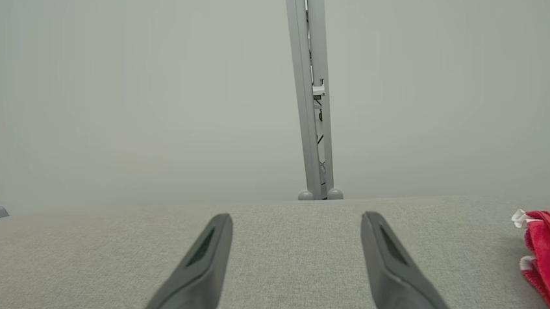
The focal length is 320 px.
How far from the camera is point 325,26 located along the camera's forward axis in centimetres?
66.3

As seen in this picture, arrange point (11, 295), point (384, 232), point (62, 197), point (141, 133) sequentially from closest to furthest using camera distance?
point (384, 232)
point (11, 295)
point (141, 133)
point (62, 197)

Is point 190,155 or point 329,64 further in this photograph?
point 190,155

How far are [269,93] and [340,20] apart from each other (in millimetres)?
202

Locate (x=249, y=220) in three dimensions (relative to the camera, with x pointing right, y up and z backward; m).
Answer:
(-0.036, -0.092, -0.444)

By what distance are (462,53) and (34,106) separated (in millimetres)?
997

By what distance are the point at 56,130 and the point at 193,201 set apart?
39.1 centimetres

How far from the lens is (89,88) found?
31.61 inches

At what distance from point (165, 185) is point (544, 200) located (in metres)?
0.799

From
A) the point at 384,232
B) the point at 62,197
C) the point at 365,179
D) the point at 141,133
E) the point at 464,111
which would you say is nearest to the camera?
the point at 384,232

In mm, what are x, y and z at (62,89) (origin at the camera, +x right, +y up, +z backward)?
(-515, 154, -818)

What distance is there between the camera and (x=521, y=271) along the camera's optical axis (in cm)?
28.4

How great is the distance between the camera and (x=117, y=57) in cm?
76.3

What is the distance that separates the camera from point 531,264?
0.276 metres

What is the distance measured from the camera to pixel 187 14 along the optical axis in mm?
703

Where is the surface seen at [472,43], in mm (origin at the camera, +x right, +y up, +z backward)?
(376, 213, -615)

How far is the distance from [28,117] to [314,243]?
2.848 ft

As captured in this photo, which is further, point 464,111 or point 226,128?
point 226,128

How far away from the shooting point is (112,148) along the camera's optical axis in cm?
85.0

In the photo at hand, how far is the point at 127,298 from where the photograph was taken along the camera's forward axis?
1.053 ft

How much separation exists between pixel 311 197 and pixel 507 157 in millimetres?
442

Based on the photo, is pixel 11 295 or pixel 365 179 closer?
pixel 11 295

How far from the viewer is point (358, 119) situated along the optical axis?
71.0 cm
